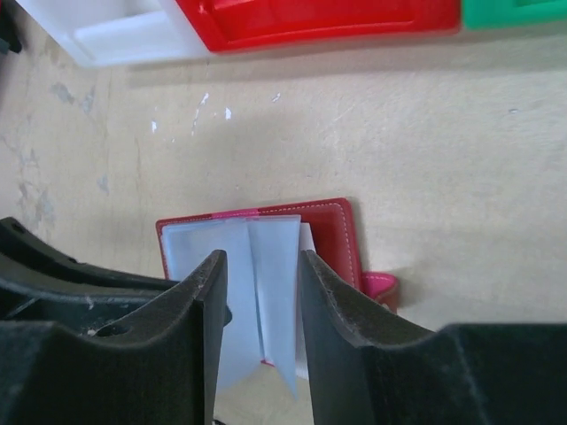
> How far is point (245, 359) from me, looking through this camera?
25.2 centimeters
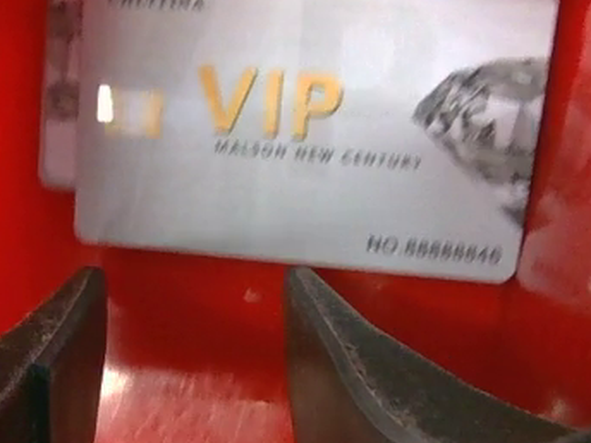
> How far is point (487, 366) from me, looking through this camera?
15.9 centimeters
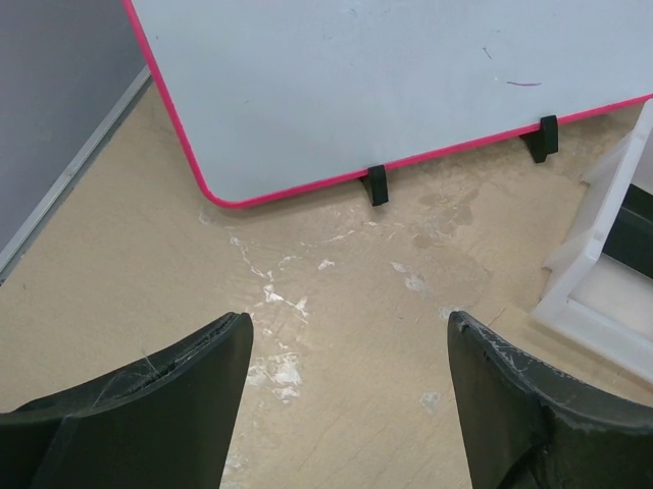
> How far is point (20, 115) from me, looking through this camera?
37.4 centimeters
